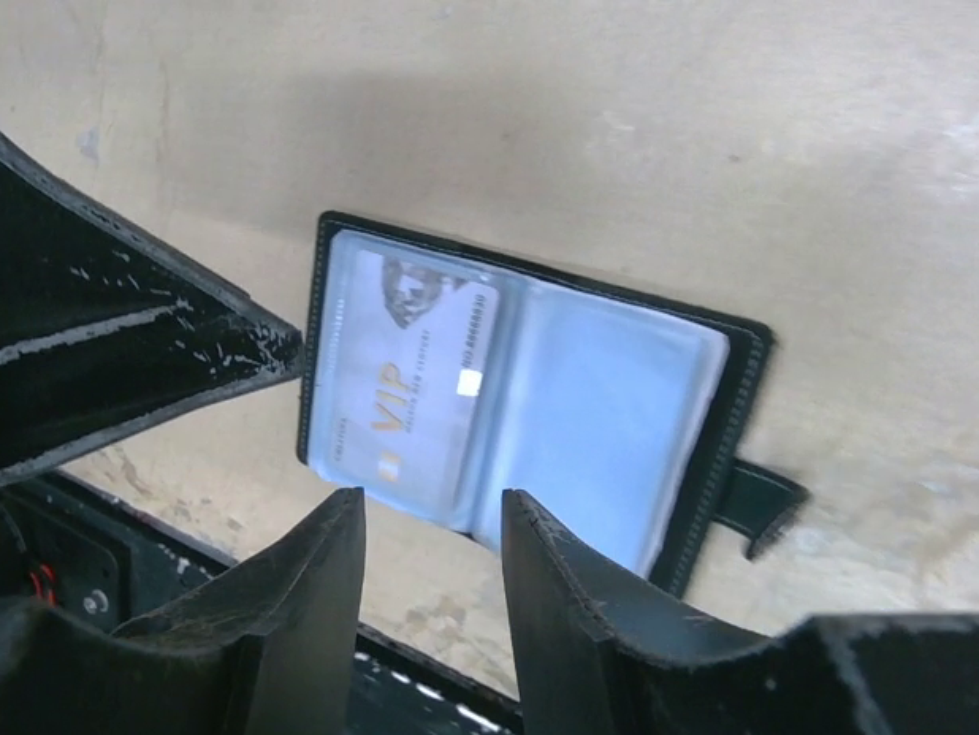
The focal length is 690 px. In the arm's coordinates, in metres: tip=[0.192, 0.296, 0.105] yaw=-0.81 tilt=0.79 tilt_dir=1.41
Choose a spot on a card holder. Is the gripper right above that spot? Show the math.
Card holder: pixel (507, 373)
Where the gripper would land: (568, 427)
Error right in the picture ≈ -0.022 m
Error up in the picture ≈ 0.016 m
Picture right, in the arm's axes = (cos(yaw), sin(yaw)) = (cos(-0.81), sin(-0.81)) = (0.689, -0.724)
Picture up, in the arm's axes = (-sin(yaw), cos(yaw)) = (0.724, 0.689)
Move = error right · picture right + error up · picture up = -0.022 · (0.689, -0.724) + 0.016 · (0.724, 0.689) = (-0.004, 0.027) m
Target = tip + move = (0.192, 0.296) + (-0.004, 0.027) = (0.188, 0.323) m
Distance to move = √((-0.004)² + 0.027²) = 0.027 m
Lined up (within 0.02 m)? 0.027 ≥ 0.02, so no
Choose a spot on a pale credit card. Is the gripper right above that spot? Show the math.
Pale credit card: pixel (414, 312)
Where the gripper would land: (568, 427)
Error right in the picture ≈ -0.055 m
Error up in the picture ≈ 0.034 m
Picture right, in the arm's axes = (cos(yaw), sin(yaw)) = (cos(-0.81), sin(-0.81)) = (0.689, -0.724)
Picture up, in the arm's axes = (-sin(yaw), cos(yaw)) = (0.724, 0.689)
Move = error right · picture right + error up · picture up = -0.055 · (0.689, -0.724) + 0.034 · (0.724, 0.689) = (-0.013, 0.063) m
Target = tip + move = (0.192, 0.296) + (-0.013, 0.063) = (0.179, 0.359) m
Distance to move = √((-0.013)² + 0.063²) = 0.064 m
Lined up (within 0.02 m)? 0.064 ≥ 0.02, so no
